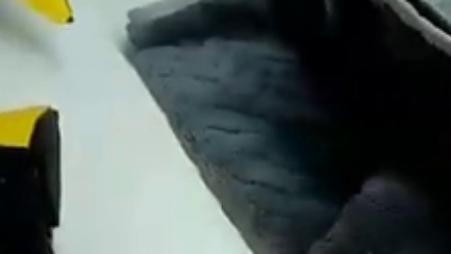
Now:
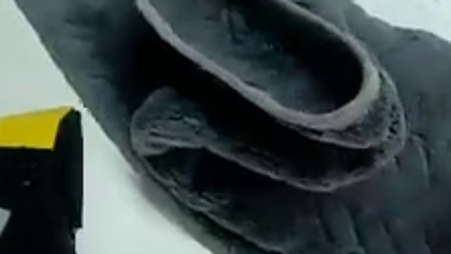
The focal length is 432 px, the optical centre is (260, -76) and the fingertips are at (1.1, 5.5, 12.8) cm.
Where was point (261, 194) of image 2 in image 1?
out of view
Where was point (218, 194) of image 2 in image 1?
out of view
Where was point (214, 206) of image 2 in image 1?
out of view
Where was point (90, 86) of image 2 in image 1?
[235, 192]
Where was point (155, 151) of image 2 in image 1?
out of view
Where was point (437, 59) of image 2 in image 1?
out of view
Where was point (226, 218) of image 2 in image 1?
out of view
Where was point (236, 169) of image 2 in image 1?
out of view
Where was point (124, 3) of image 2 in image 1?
[276, 84]
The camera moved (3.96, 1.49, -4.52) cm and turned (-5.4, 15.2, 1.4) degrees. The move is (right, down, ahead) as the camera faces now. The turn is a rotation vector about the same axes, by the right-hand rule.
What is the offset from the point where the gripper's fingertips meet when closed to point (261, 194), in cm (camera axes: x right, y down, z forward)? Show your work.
Match in image 1: out of view, so can't triangulate
Estimated depth ≈ 15.2 cm
Right of the camera ≈ 0.0 cm
Down from the camera ≈ 11.1 cm
Offset = (right, down, depth) - fingertips = (0.0, 11.1, 15.2) - (1.1, 5.5, 12.8) = (-1.1, 5.6, 2.4) cm
Between the fingers? no
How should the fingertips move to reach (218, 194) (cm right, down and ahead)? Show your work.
Match in image 1: out of view, so can't triangulate
Estimated depth ≈ 15.0 cm
Right of the camera ≈ -1.7 cm
Down from the camera ≈ 11.0 cm
Offset = (right, down, depth) - fingertips = (-1.7, 11.0, 15.0) - (1.1, 5.5, 12.8) = (-2.8, 5.5, 2.2) cm
Between the fingers? no
